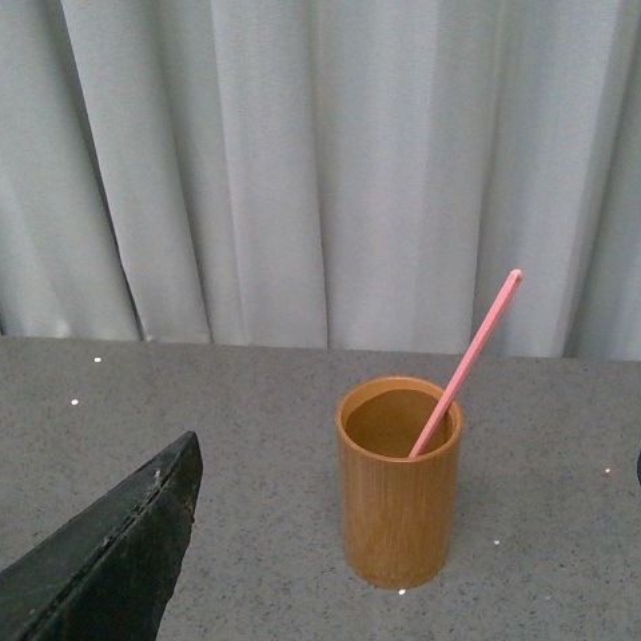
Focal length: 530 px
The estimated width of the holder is 7.4 centimeters.
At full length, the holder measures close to 14.8 centimeters.
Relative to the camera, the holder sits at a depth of 32.8 centimeters.
